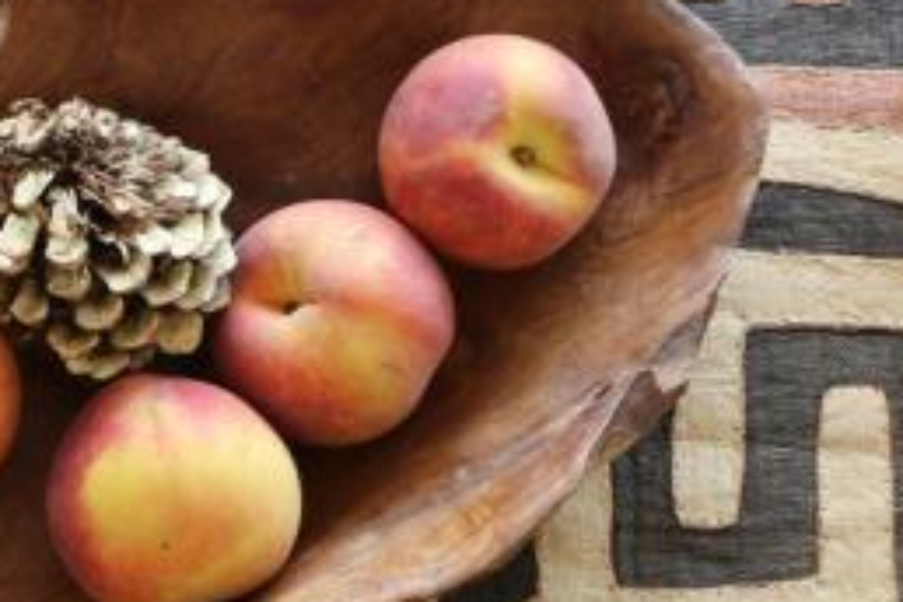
A string stretched from the pine cone at <92, 236> to the peach at <169, 498> would measure 3.0 inches.
